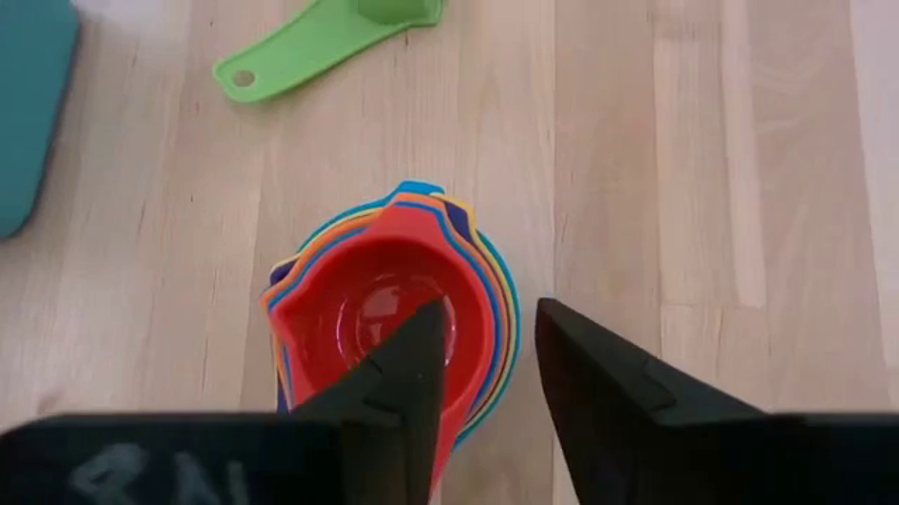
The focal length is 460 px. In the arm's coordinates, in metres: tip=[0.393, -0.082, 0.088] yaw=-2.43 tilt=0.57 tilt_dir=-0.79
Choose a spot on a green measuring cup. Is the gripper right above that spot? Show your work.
Green measuring cup: at (339, 27)
Going straight down, the gripper lands at: (486, 332)
Error right in the picture ≈ -0.069 m
Error up in the picture ≈ 0.152 m
Picture right, in the arm's axes = (cos(yaw), sin(yaw)) = (cos(-2.43), sin(-2.43)) = (-0.757, -0.653)
Picture up, in the arm's axes = (-sin(yaw), cos(yaw)) = (0.653, -0.757)
Move = error right × picture right + error up × picture up = -0.069 × (-0.757, -0.653) + 0.152 × (0.653, -0.757) = (0.151, -0.070) m
New position = tip + move = (0.393, -0.082) + (0.151, -0.070) = (0.544, -0.152) m
Distance to move = √(0.151² + (-0.070)²) = 0.166 m
Lined up (within 0.02 m)? 0.166 ≥ 0.02, so no
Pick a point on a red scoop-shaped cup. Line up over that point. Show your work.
Red scoop-shaped cup: at (395, 268)
Going straight down, the gripper lands at: (486, 332)
Error right in the picture ≈ -0.028 m
Error up in the picture ≈ 0.021 m
Picture right, in the arm's axes = (cos(yaw), sin(yaw)) = (cos(-2.43), sin(-2.43)) = (-0.757, -0.653)
Picture up, in the arm's axes = (-sin(yaw), cos(yaw)) = (0.653, -0.757)
Move = error right × picture right + error up × picture up = -0.028 × (-0.757, -0.653) + 0.021 × (0.653, -0.757) = (0.035, 0.002) m
New position = tip + move = (0.393, -0.082) + (0.035, 0.002) = (0.428, -0.080) m
Distance to move = √(0.035² + 0.002²) = 0.035 m
Already lined up (within 0.02 m)? 0.035 ≥ 0.02, so no
